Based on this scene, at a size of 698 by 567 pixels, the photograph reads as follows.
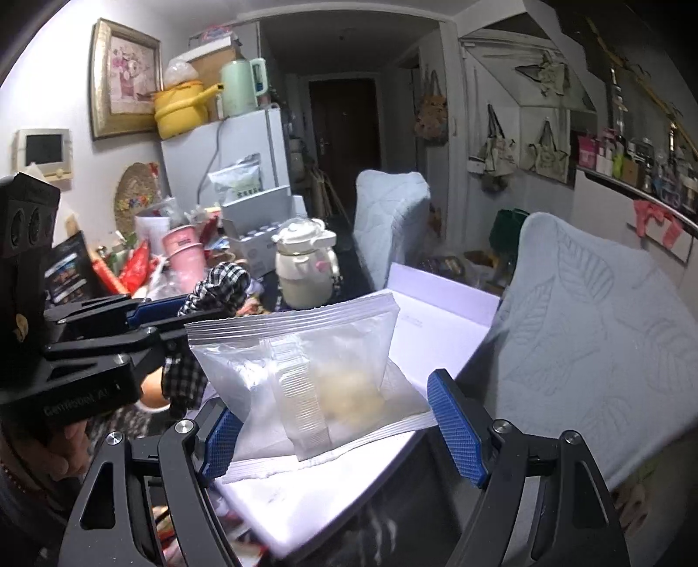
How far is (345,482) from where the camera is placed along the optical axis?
0.778ft

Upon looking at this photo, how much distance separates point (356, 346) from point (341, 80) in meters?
3.99

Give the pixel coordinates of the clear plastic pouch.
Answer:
[313,370]

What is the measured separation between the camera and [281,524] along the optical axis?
0.640ft

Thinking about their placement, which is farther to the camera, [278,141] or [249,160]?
[278,141]

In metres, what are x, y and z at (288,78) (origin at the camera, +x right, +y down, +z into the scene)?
(-0.732, -2.893, 2.611)

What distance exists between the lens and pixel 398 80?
2413 millimetres

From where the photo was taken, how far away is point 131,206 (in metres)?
0.55

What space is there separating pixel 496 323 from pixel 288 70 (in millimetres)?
3646

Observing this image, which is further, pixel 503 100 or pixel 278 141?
pixel 503 100

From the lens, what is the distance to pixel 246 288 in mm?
152

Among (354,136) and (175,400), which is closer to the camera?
(175,400)

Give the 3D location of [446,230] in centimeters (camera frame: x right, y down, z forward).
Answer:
(78.0, -51.9, 191.1)

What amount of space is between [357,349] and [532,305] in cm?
41.7

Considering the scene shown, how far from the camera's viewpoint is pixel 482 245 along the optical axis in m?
1.95

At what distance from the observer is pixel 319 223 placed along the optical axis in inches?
18.59

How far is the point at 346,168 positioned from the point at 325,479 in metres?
3.81

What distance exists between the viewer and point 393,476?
240mm
